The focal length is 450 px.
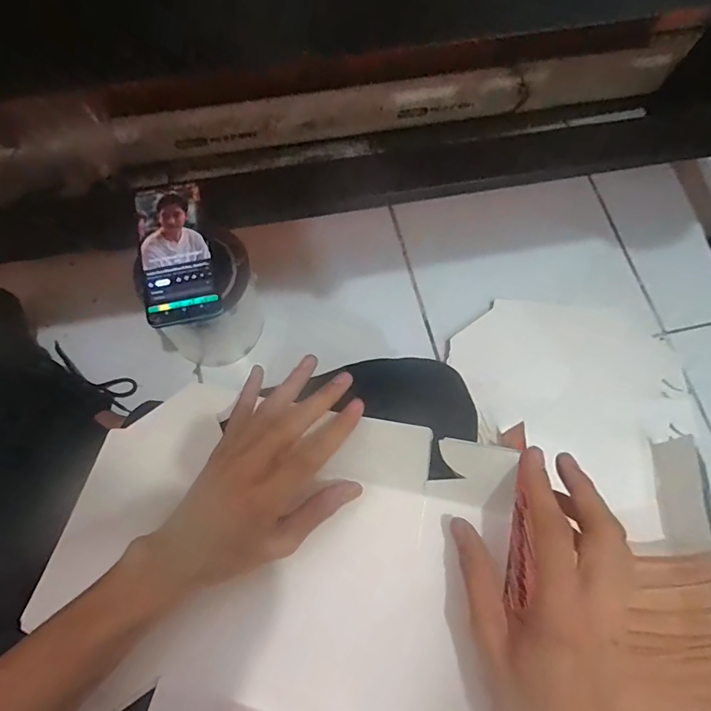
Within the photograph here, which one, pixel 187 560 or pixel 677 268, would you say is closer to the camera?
pixel 187 560

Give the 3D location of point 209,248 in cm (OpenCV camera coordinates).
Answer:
(-15.2, -10.9, 45.5)

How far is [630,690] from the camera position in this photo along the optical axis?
1.457ft

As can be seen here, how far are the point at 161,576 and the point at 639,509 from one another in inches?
19.69

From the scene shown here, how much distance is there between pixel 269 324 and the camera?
0.563 m

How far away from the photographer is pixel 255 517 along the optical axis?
0.273m

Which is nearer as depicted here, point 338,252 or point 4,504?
point 4,504

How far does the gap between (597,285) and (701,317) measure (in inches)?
7.62

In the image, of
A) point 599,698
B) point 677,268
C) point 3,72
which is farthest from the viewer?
point 677,268

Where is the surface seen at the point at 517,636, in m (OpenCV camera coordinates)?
(0.088, 0.156, 0.250)

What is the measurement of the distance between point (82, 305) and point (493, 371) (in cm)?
53.3

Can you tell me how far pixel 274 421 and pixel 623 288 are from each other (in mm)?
558

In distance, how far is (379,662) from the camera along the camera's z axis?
305 mm

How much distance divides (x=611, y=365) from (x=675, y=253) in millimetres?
249

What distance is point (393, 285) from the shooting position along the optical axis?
62.4 cm

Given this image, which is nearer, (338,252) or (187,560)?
(187,560)

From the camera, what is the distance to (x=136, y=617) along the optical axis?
26.2 cm

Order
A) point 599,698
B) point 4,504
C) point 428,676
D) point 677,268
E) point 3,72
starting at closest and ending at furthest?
point 599,698
point 428,676
point 4,504
point 3,72
point 677,268

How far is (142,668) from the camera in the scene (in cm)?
31.1

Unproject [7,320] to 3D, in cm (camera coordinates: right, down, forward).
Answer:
(-42.6, -4.2, 51.1)

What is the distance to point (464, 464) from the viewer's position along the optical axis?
0.306m

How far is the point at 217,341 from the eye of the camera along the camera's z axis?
542mm

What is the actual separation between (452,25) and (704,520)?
0.659 meters
